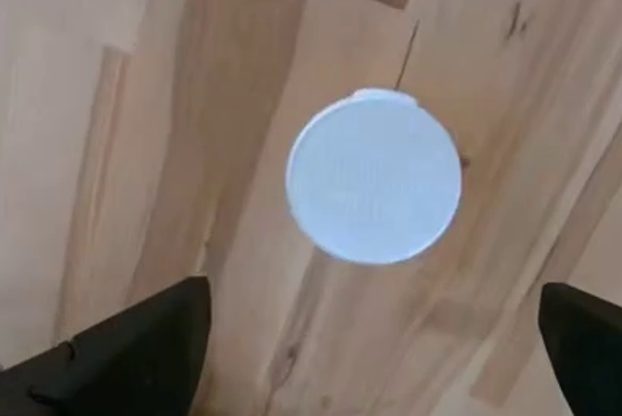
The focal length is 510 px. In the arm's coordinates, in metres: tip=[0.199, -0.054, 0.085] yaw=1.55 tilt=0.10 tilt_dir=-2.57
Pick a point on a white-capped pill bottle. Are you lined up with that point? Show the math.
White-capped pill bottle: pixel (375, 178)
Where the gripper would land: (380, 263)
Offset right in the image ~ -0.001 m
Offset up in the image ~ 0.023 m
Image right, in the arm's axes = (cos(yaw), sin(yaw)) = (cos(1.55), sin(1.55)) = (0.021, 1.000)
Image up, in the arm's axes = (-sin(yaw), cos(yaw)) = (-1.000, 0.021)
Move = offset right * image right + offset up * image up = -0.001 * (0.021, 1.000) + 0.023 * (-1.000, 0.021) = (-0.023, -0.001) m
Goal = tip + move = (0.199, -0.054) + (-0.023, -0.001) = (0.176, -0.055) m
Length of the move = sqrt((-0.023)**2 + (-0.001)**2) = 0.023 m
Lined up (within 0.02 m)? 0.023 >= 0.02, so no
